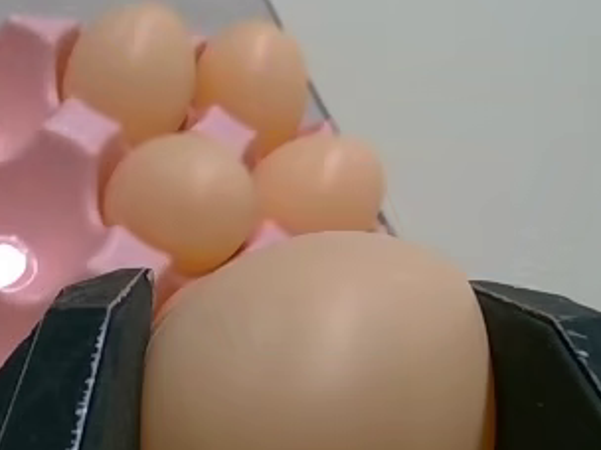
The distance from the camera to the point at (95, 330) is 77 mm.
The light-brown egg at (315, 397) lies at roughly 79 mm from the camera.
A string stretched from the point at (420, 427) to the light-brown egg at (315, 397) would measure 12 mm.
